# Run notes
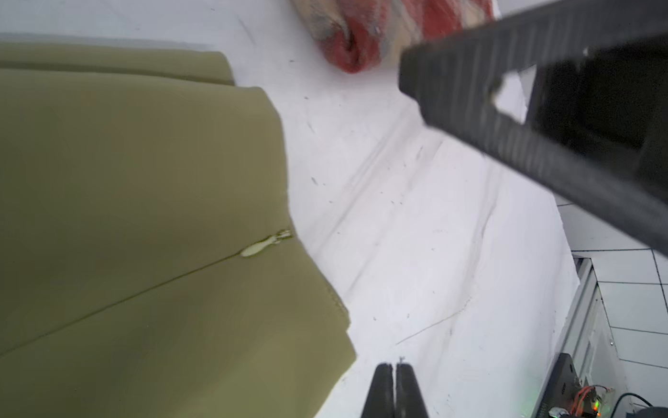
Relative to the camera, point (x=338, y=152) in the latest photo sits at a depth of 211mm.
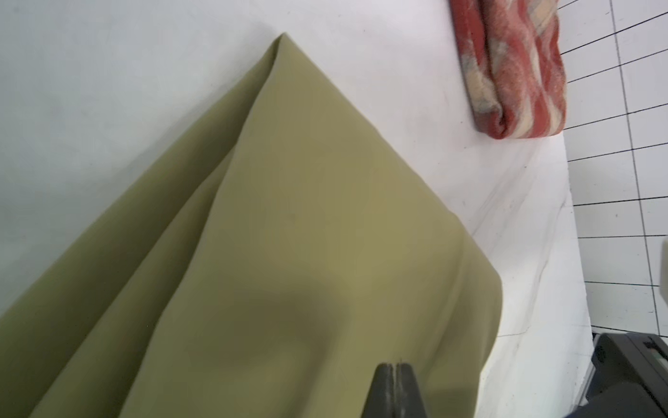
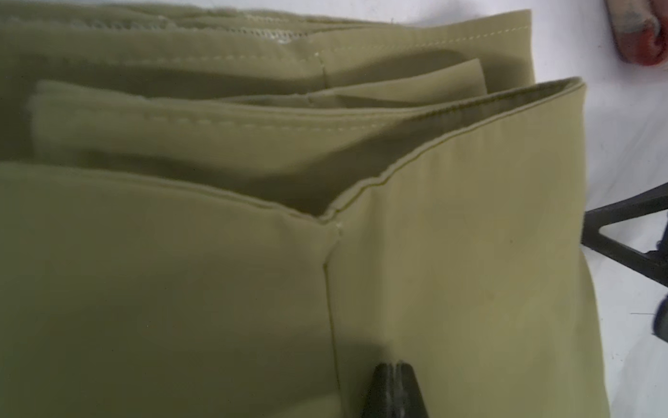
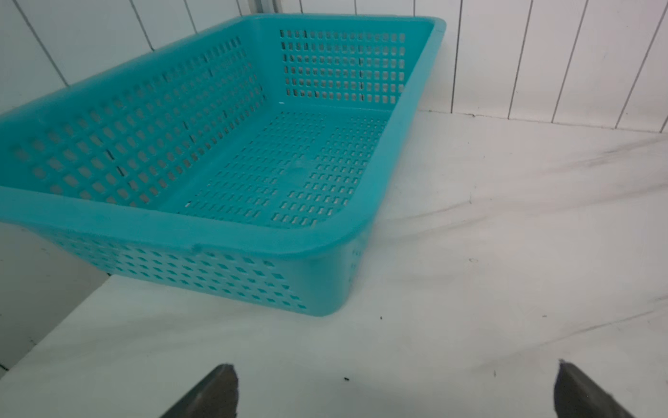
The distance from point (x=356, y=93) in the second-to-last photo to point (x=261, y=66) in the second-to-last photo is 28mm.
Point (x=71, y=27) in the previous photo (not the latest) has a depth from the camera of 80mm.
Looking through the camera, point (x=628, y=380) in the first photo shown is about 504mm away.
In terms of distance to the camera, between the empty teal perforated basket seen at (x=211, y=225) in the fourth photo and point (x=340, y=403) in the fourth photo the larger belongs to point (x=340, y=403) in the fourth photo.
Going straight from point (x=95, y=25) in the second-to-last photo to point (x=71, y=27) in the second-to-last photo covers 4mm.
